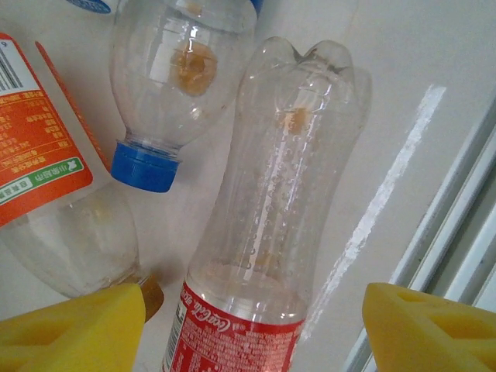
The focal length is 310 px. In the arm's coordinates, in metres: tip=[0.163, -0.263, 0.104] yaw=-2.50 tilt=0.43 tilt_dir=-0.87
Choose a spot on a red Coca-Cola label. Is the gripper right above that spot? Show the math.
Red Coca-Cola label: at (236, 339)
Spot straight below the gripper: (255, 266)
Gap right in the picture: about -0.008 m
Gap up in the picture: about -0.027 m
Picture right, in the arm's axes = (cos(yaw), sin(yaw)) = (cos(-2.50), sin(-2.50)) = (-0.801, -0.598)
Picture up, in the arm's axes = (-sin(yaw), cos(yaw)) = (0.598, -0.801)
Move = gap right * picture right + gap up * picture up = -0.008 * (-0.801, -0.598) + (-0.027) * (0.598, -0.801) = (-0.010, 0.026) m
New position = tip + move = (0.163, -0.263) + (-0.010, 0.026) = (0.153, -0.237) m
Distance to move = sqrt((-0.010)^2 + 0.026^2) = 0.028 m
Lined up (within 0.02 m)? 0.028 >= 0.02, so no
